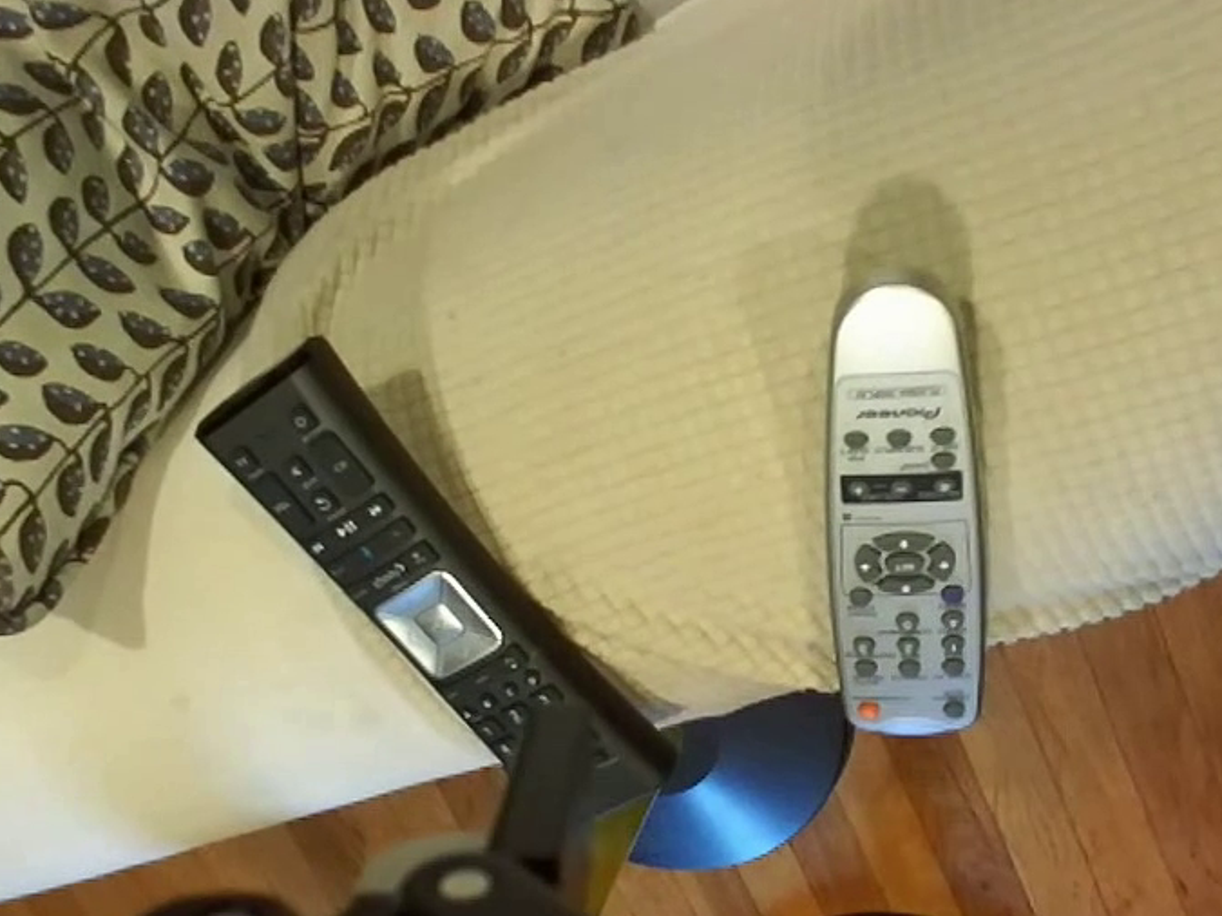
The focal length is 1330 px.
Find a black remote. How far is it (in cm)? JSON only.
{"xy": [299, 438], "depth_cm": 40.1}
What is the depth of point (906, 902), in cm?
124.0
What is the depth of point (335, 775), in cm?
51.9
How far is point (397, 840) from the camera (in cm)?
134.9
